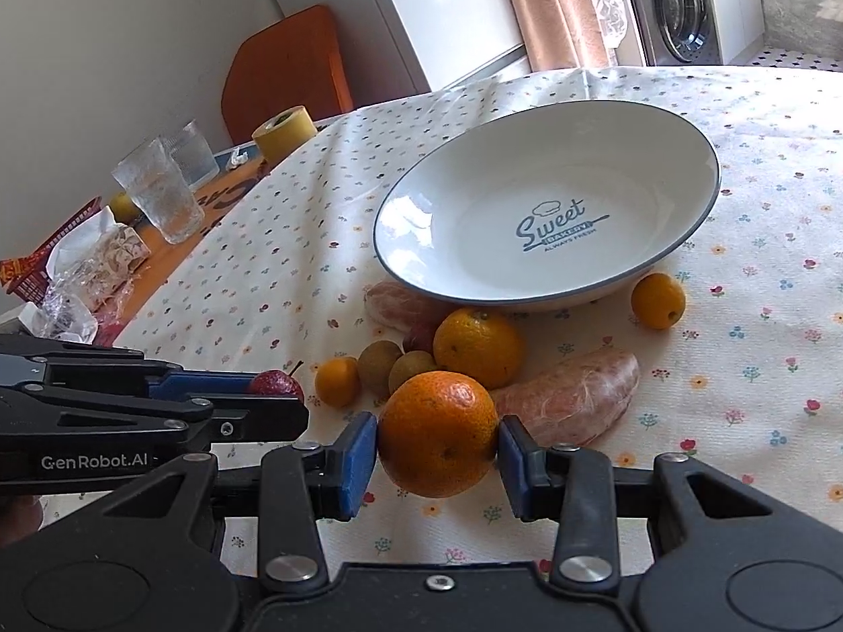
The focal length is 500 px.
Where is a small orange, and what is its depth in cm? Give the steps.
Position in the image: (438, 425)
Opposite edges: (434, 497), (440, 370)
Span in the image = sqrt((440 - 434)**2 + (497 - 370)**2) = 127 px
Physical span ~ 3.5 cm
Distance from the camera = focal length * physical span / span in the image = 500 * 3.5 / 127 = 13.8 cm
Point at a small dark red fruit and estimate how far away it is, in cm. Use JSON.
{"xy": [274, 383], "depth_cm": 19.2}
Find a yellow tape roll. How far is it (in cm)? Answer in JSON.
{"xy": [289, 131], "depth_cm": 58.4}
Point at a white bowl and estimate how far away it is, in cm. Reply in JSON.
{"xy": [539, 210], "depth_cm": 30.9}
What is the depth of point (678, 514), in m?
0.07
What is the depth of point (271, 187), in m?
0.52
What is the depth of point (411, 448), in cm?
12.7
